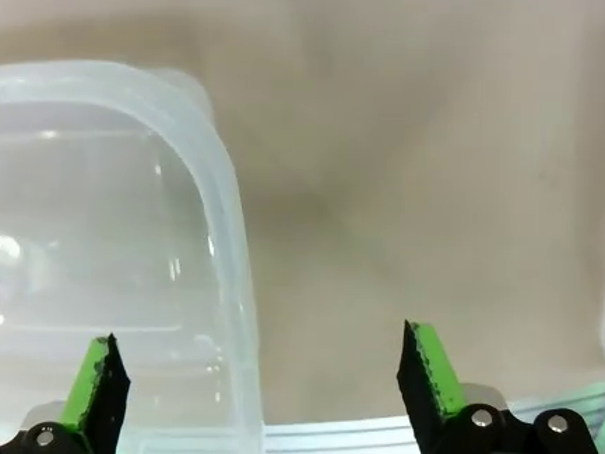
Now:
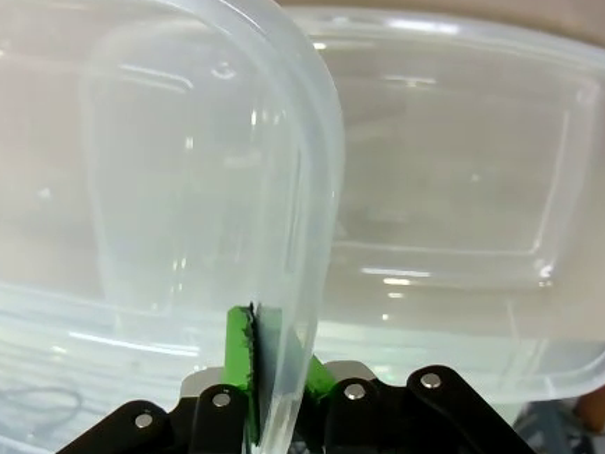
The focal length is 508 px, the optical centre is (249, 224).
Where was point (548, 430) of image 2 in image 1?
out of view
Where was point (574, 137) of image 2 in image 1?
out of view
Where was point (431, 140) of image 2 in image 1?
out of view
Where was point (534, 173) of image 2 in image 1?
out of view
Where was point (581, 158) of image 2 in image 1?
out of view
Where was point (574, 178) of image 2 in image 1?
out of view
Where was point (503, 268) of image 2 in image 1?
out of view
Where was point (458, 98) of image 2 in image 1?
out of view
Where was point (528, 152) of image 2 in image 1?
out of view
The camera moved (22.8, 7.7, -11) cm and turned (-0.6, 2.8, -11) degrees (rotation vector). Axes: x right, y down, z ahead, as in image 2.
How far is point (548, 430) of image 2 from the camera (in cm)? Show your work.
Match in image 1: out of view, so can't triangulate
Depth ≈ 142.8 cm
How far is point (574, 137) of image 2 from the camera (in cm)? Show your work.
Match in image 1: out of view, so can't triangulate
Depth ≈ 29.3 cm
